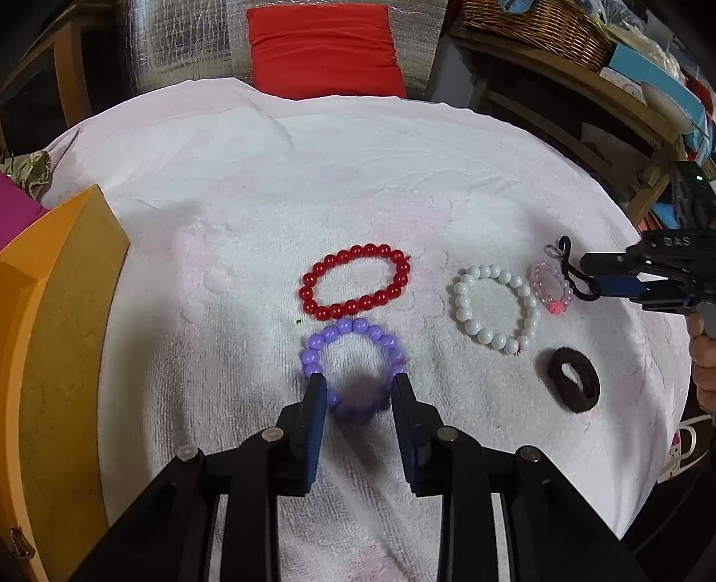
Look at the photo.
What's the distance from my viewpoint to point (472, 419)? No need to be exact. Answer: 13 centimeters, roughly.
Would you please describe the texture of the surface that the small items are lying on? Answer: It looks soft and fuzzy, with some creases and faint pinkish stains.
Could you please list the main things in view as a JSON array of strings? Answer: ["red beaded bracelet", "purple beaded bracelet", "white beaded bracelet", "small pink beaded loop", "dark thick hair tie", "thin black cord loop", "white cloth", "yellow-orange box", "red cushion", "wicker basket", "black gripper jaws", "second black gripper", "part of a hand"]
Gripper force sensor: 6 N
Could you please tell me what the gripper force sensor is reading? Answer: The gripper force sensor is reading 6 N.
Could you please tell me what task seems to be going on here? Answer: Grippers seem to be picking up or sorting bracelets and hair ties.
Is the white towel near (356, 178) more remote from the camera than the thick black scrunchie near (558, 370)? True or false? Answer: True.
